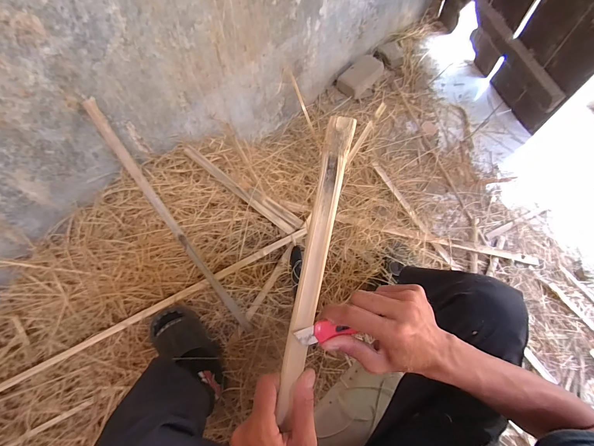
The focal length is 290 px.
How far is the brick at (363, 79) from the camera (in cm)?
127.8
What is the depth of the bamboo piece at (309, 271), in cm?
28.4
